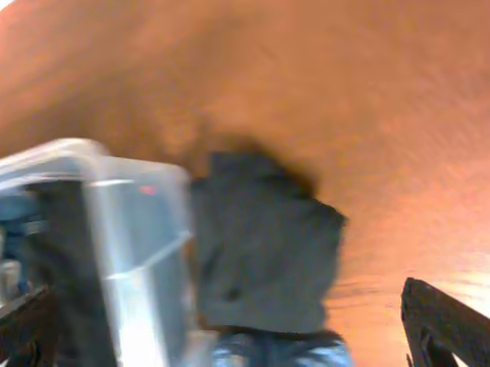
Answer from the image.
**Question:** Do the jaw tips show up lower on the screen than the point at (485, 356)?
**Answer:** No

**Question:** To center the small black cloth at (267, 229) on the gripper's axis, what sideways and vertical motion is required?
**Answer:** Right by 35 mm; down by 60 mm

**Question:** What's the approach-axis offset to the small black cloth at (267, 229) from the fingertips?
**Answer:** Approx. 132 mm

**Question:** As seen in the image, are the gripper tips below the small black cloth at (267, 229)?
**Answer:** Yes

